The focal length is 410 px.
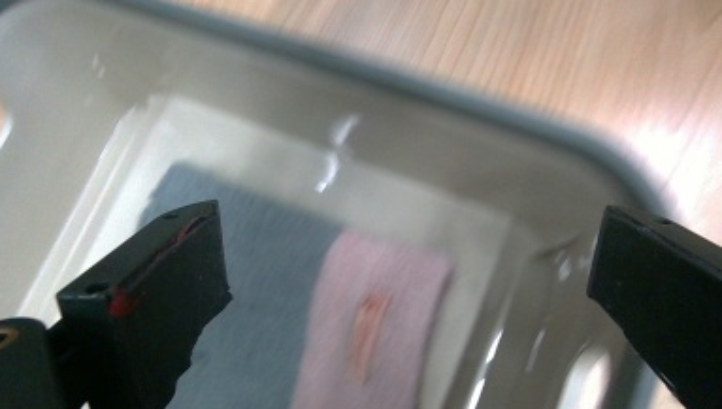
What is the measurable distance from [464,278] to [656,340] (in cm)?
11.9

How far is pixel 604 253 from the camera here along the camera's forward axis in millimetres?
88

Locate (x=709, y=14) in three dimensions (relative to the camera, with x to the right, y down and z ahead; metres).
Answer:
(0.177, -0.097, 0.203)

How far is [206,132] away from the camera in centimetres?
23.1

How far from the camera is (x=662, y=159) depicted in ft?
0.625

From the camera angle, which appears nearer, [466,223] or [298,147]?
[466,223]

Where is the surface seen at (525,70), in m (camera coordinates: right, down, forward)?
(0.086, -0.070, 0.212)

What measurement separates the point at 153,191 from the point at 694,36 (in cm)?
29.4

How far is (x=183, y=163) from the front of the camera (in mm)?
229

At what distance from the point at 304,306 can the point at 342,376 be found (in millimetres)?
36

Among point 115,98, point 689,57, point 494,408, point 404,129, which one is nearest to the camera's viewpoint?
point 404,129

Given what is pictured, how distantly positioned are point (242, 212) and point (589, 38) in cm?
20.2

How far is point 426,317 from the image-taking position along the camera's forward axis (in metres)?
0.189

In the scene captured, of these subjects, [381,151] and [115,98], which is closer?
[381,151]

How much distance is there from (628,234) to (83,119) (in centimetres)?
24.7

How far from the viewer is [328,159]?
214 millimetres

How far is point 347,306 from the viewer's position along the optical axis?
0.638 ft

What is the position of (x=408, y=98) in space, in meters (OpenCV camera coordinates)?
(0.015, -0.033, 0.128)

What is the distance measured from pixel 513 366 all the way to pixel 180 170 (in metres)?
0.197

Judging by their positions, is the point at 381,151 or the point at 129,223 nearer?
the point at 381,151

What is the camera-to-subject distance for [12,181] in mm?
197

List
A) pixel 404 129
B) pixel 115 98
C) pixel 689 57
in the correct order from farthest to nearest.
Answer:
pixel 115 98
pixel 689 57
pixel 404 129

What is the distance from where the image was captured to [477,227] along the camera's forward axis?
195 millimetres
